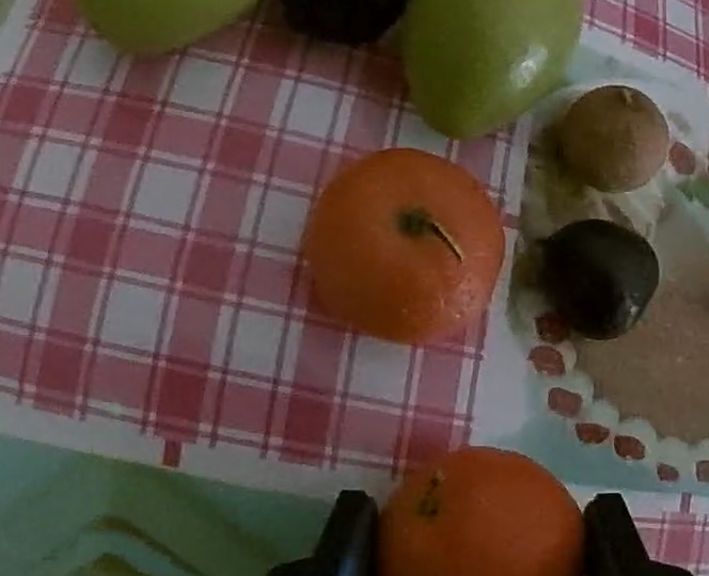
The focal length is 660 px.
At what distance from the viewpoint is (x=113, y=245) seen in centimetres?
13.1

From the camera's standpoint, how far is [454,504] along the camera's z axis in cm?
10.2

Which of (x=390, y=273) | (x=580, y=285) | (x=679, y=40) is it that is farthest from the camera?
(x=679, y=40)

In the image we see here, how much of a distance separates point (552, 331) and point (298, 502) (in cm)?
6.9

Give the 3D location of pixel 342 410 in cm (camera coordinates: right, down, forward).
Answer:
(-0.3, 2.5, 13.5)

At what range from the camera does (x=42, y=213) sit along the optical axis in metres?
0.13

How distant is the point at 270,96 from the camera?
0.14 m

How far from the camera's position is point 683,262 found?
159mm

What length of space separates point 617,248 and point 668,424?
0.165ft

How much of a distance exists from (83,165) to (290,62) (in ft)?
0.17

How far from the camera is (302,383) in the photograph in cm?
13.4

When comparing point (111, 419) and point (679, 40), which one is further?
point (679, 40)

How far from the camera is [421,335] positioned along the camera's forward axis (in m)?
0.12

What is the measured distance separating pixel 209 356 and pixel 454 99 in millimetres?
72

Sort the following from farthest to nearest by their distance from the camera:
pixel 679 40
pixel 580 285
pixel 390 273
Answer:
pixel 679 40
pixel 580 285
pixel 390 273

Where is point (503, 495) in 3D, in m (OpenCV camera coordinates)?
(0.024, 0.034, 0.103)

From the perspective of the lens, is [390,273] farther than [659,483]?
No

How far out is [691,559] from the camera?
144 mm

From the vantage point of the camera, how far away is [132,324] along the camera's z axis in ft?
0.42

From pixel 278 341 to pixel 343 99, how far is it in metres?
0.06

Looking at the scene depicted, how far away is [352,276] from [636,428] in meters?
0.08

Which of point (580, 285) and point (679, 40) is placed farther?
point (679, 40)

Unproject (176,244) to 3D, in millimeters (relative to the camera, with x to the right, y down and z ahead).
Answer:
(-37, -9, 134)
